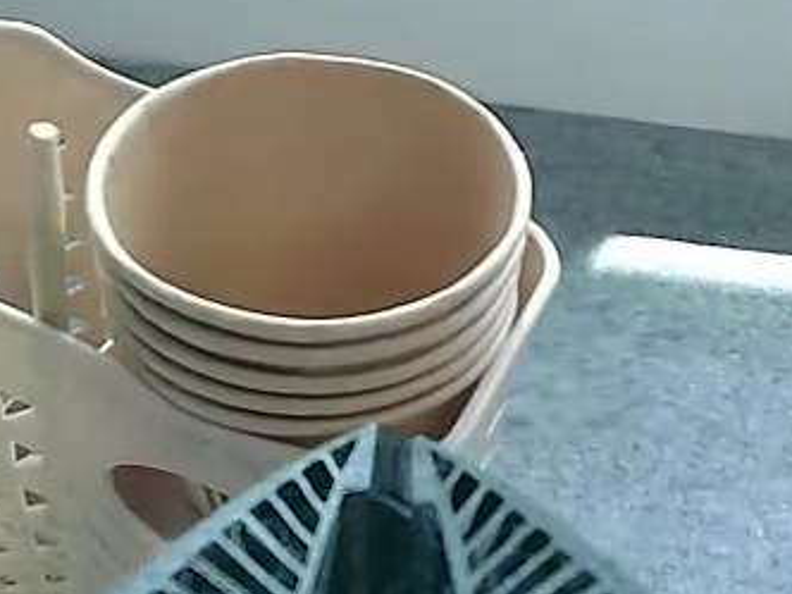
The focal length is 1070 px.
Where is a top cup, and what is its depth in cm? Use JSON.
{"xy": [292, 196], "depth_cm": 22.0}
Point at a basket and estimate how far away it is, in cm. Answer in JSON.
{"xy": [1, 418], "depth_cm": 20.7}
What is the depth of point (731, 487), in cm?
37.8
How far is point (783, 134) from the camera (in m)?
0.559
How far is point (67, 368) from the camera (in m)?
0.184
